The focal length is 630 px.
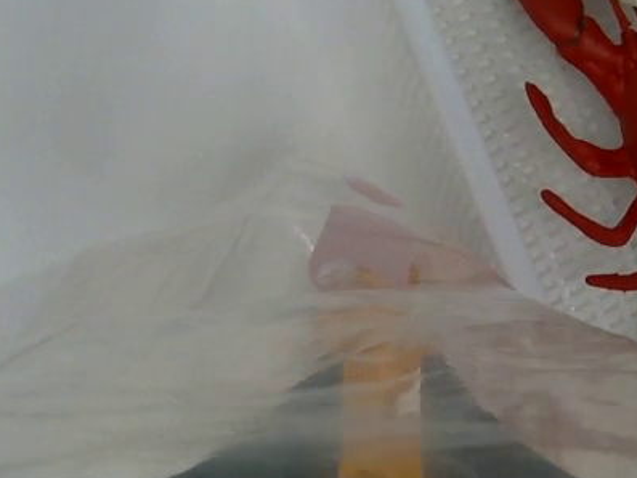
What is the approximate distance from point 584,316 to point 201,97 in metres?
0.251

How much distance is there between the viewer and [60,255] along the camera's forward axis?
0.341 metres

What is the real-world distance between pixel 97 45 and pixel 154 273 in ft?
0.403

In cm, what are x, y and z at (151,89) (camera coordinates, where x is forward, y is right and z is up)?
(35.0, -8.7, 7.9)

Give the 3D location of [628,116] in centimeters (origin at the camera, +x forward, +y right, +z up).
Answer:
(32.1, 16.4, 6.6)

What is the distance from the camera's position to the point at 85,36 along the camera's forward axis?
34.9 centimetres

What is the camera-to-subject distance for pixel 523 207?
0.358 m

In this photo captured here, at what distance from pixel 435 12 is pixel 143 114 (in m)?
0.172

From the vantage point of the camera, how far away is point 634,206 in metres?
0.322

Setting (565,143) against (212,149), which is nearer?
(565,143)

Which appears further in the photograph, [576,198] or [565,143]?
[576,198]

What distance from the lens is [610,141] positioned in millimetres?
350

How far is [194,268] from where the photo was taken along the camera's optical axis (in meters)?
0.338

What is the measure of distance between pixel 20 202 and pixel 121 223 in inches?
1.98

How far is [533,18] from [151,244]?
23.8 cm

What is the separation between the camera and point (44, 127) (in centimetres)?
34.5

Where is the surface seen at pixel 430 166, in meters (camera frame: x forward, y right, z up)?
(0.359, 0.065, 0.042)

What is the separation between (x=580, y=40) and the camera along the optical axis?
0.326m

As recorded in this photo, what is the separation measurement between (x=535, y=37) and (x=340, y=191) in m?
0.144

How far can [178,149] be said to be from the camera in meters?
0.349
